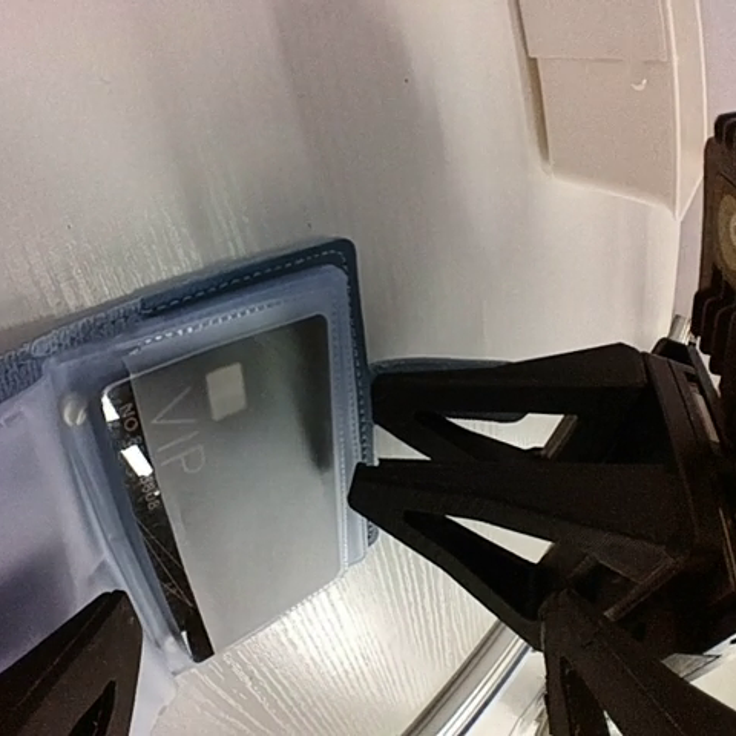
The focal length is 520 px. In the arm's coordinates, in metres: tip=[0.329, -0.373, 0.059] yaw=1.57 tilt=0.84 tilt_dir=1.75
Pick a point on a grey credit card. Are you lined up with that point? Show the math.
Grey credit card: pixel (224, 448)
Going straight down, the gripper lands at: (217, 546)
Error right in the image ≈ 0.005 m
Error up in the image ≈ 0.026 m
Image right, in the arm's axes = (cos(yaw), sin(yaw)) = (cos(1.57), sin(1.57)) = (0.001, 1.000)
Image up, in the arm's axes = (-sin(yaw), cos(yaw)) = (-1.000, 0.001)
Move = error right · image right + error up · image up = 0.005 · (0.001, 1.000) + 0.026 · (-1.000, 0.001) = (-0.026, 0.005) m
New position = tip + move = (0.329, -0.373) + (-0.026, 0.005) = (0.303, -0.368) m
Distance to move = √((-0.026)² + 0.005²) = 0.026 m
Lined up (within 0.02 m)? 0.026 ≥ 0.02, so no
